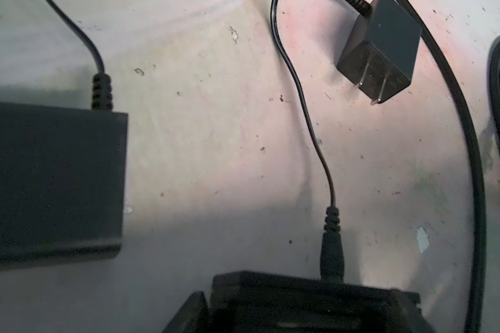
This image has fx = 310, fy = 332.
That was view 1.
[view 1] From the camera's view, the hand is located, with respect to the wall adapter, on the left.
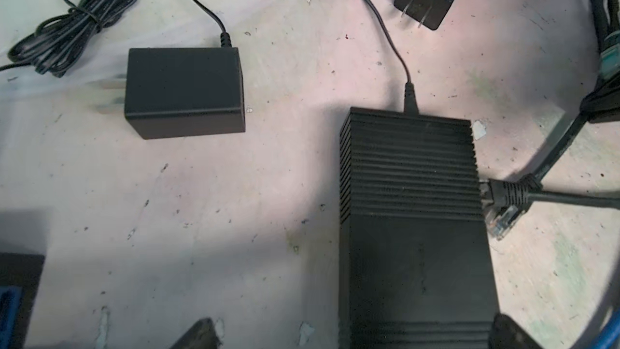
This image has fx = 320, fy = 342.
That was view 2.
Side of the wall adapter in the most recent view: left.
